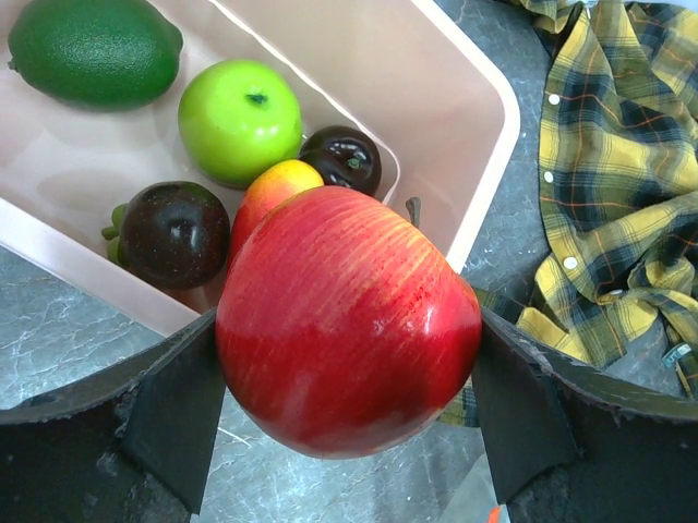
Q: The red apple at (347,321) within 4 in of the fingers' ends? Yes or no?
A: yes
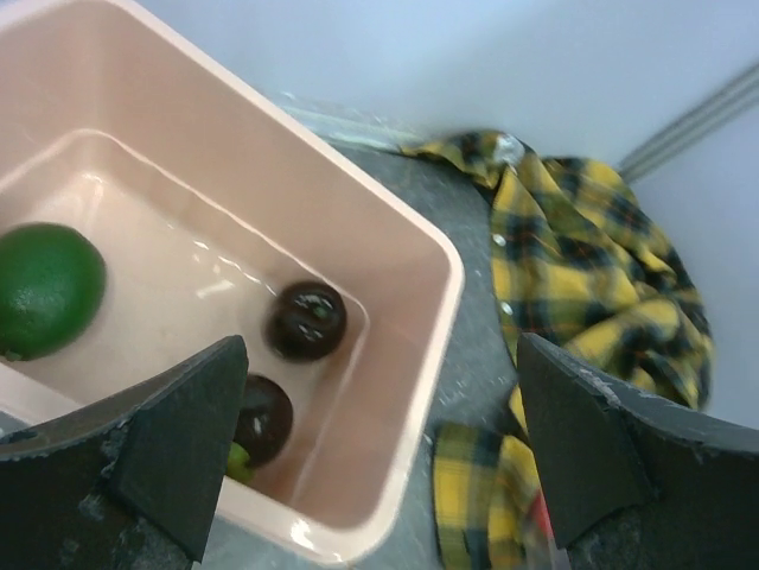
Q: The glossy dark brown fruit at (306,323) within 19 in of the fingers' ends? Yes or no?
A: yes
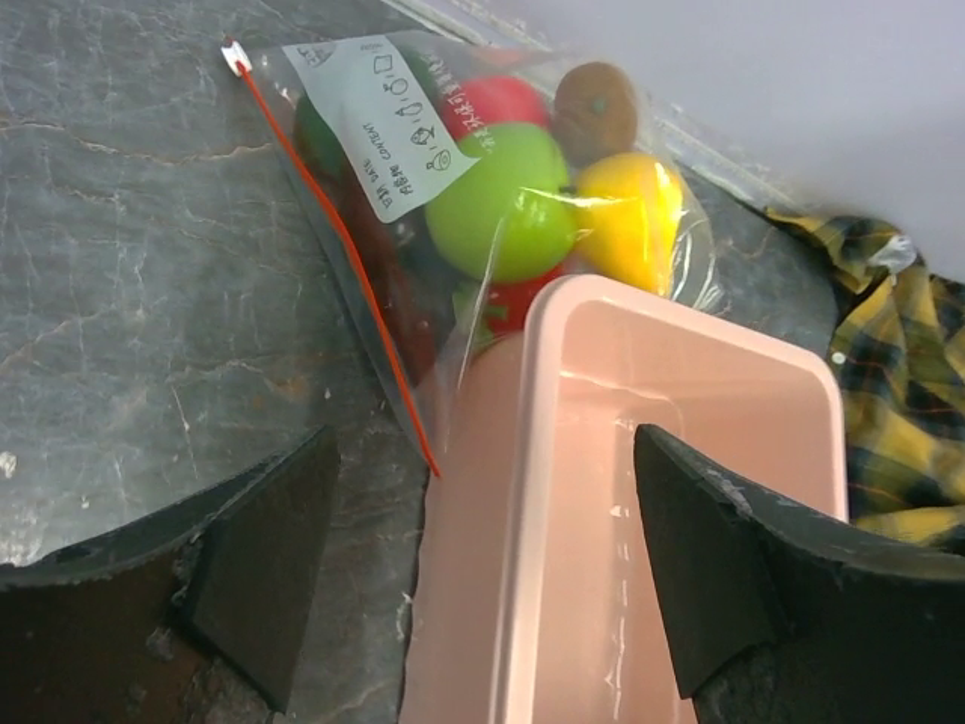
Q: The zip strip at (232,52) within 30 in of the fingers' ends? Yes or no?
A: yes
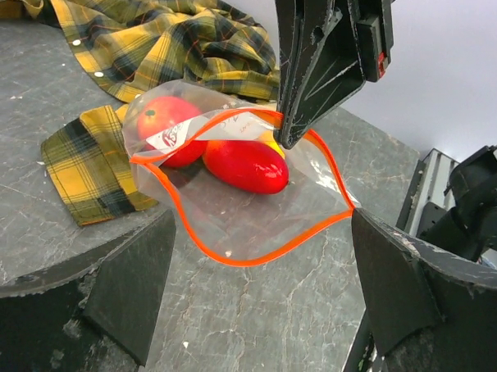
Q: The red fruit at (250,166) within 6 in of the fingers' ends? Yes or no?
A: no
